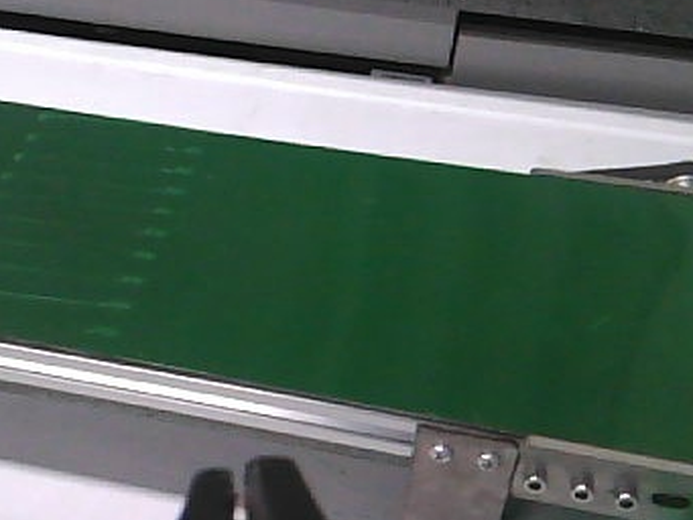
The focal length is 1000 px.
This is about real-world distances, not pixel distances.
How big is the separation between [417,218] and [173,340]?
120 millimetres

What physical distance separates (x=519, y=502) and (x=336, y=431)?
0.10 m

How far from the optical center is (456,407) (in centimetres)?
34.0

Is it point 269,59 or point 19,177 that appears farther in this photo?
point 269,59

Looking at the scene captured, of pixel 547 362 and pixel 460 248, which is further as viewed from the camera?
pixel 460 248

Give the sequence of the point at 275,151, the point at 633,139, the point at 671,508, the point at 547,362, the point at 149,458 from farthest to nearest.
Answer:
the point at 633,139 > the point at 275,151 > the point at 149,458 > the point at 547,362 > the point at 671,508

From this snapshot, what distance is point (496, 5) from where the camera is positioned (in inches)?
22.74

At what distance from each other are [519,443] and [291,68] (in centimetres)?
36.3

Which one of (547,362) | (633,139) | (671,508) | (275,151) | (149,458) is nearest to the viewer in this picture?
(671,508)

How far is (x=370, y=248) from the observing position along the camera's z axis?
399 mm

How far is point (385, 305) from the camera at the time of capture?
0.38 metres

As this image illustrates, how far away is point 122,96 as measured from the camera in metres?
0.59

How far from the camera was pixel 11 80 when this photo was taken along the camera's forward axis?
1.968ft

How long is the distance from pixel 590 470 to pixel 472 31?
344 millimetres

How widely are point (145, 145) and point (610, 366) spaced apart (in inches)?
8.48

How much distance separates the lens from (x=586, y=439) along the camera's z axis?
333mm

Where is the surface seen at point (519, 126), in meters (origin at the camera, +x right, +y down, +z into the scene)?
(0.100, -0.078, 0.602)

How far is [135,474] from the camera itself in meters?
0.39

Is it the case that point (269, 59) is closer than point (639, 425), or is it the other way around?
point (639, 425)

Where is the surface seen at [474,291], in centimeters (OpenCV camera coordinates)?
(4.8, 1.2, 38.5)

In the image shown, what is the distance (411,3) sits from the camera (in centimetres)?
58.5

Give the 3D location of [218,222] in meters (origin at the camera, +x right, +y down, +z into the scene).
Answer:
(-0.052, -0.015, 0.404)

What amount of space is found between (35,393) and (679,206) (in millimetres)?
272
